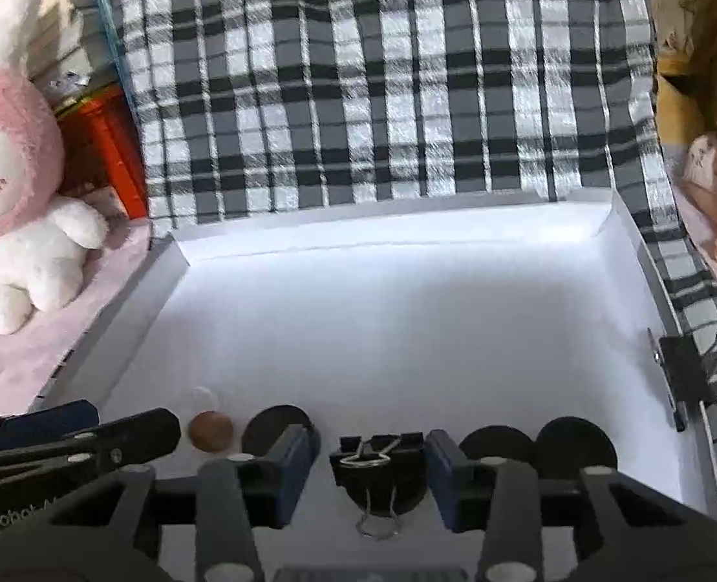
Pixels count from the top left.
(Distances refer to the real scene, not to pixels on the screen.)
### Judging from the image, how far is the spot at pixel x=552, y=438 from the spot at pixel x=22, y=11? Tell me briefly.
I get 46.7 centimetres.

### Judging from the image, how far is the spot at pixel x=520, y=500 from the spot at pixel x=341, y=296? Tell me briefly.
I get 21.0 centimetres.

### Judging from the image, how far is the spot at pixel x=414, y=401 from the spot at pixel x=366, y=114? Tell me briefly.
I get 20.4 centimetres.

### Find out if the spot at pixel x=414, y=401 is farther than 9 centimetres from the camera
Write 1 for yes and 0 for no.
1

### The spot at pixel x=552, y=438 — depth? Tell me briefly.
Somewhere near 16.4 centimetres.

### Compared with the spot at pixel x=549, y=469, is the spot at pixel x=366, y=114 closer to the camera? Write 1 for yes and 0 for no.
0

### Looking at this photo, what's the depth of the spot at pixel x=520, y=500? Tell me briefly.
7.4 centimetres, roughly.

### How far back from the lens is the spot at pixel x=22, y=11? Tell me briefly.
Maybe 27.4 centimetres.

